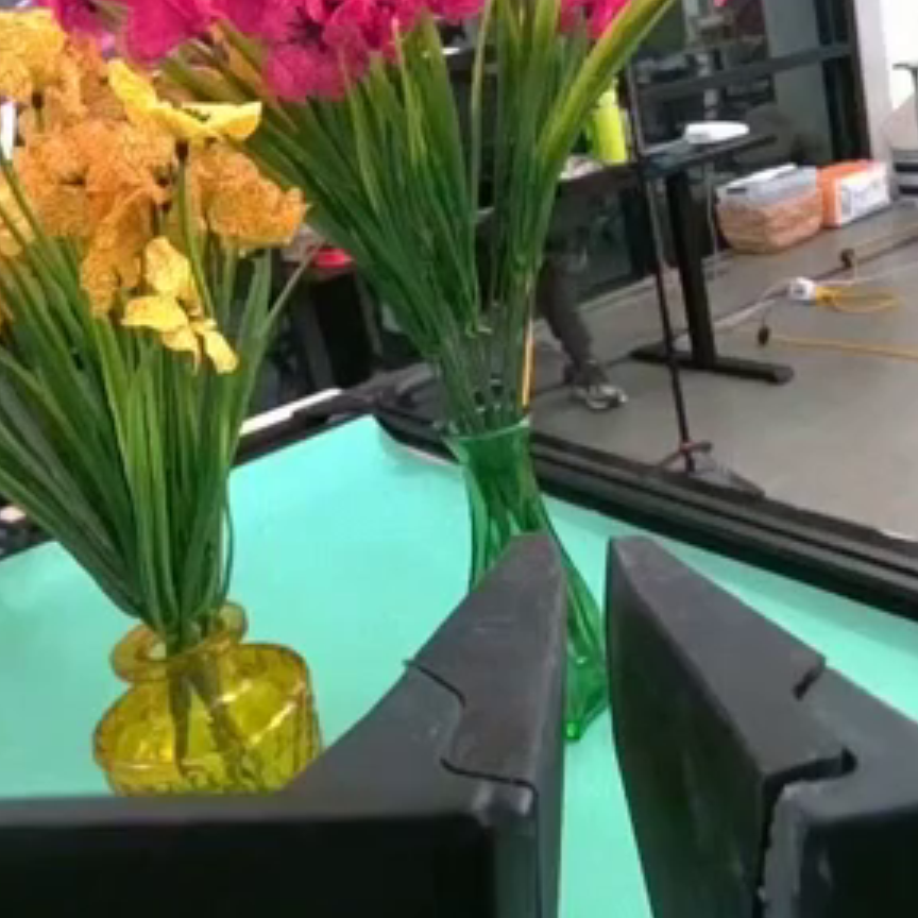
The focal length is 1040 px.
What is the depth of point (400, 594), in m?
0.545
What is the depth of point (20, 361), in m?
0.305
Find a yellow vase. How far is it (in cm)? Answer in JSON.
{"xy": [205, 712], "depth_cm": 32.8}
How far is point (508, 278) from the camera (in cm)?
37.4
